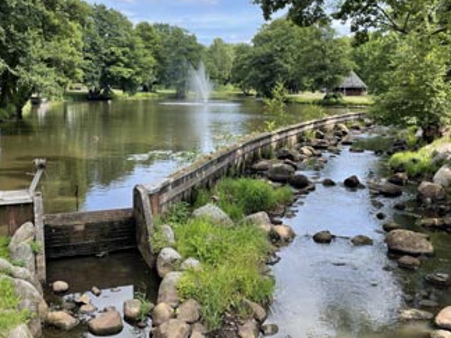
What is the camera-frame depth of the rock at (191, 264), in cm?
892.6
